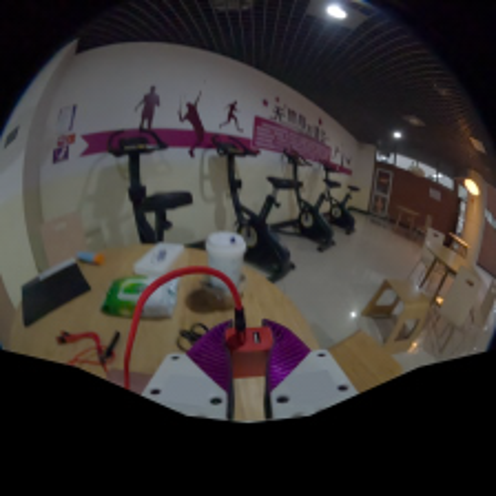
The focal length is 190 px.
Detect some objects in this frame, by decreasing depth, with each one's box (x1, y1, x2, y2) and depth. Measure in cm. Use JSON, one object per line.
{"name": "exercise bike", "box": [321, 159, 359, 235], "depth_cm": 396.7}
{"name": "exercise bike", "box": [270, 151, 334, 252], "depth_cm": 303.9}
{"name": "exercise bike", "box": [213, 135, 294, 281], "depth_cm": 216.6}
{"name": "exercise bike", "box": [108, 128, 193, 244], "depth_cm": 129.1}
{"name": "white box", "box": [133, 244, 184, 277], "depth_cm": 57.8}
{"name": "white plastic cup", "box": [206, 232, 246, 290], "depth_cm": 40.0}
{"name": "green wet wipes pack", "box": [102, 277, 179, 319], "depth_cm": 36.4}
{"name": "black scissors", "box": [177, 323, 208, 352], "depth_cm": 33.0}

